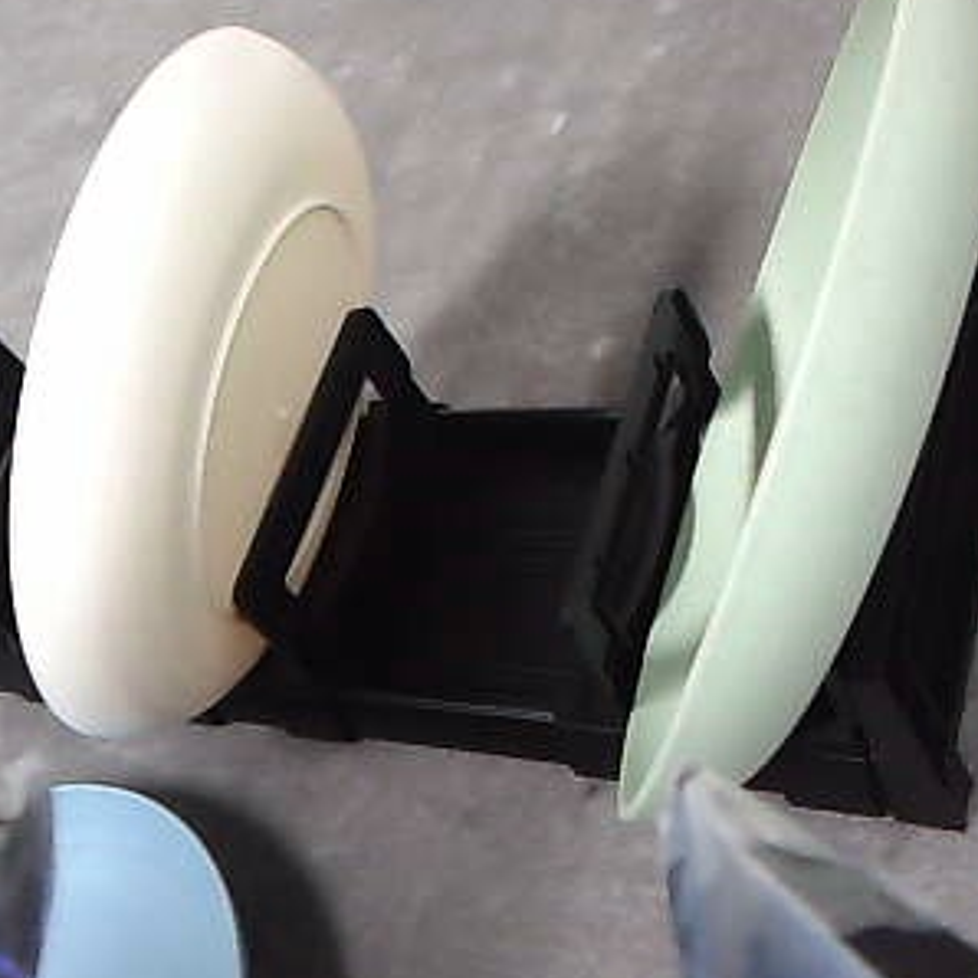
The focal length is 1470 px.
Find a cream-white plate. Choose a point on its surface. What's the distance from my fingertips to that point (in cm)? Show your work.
Where the fingertips would meet: pixel (363, 809), depth ≈ 13.4 cm
Cream-white plate: pixel (191, 415), depth ≈ 34.9 cm
Ahead = object depth − fingertip depth = 34.9 − 13.4 = 21.5 cm
Right of the fingertips ≈ -4.1 cm
Down from the fingertips ≈ -5.2 cm
Straight-line distance = √(ahead² + right² + down²) = √(21.5² + (-4.1)² + (-5.2)²) = 22.5 cm
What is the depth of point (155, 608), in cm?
36.3
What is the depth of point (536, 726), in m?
0.405
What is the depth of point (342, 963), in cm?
41.6
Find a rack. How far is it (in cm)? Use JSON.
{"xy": [470, 579], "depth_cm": 46.2}
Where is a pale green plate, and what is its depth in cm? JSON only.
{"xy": [831, 369], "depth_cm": 23.8}
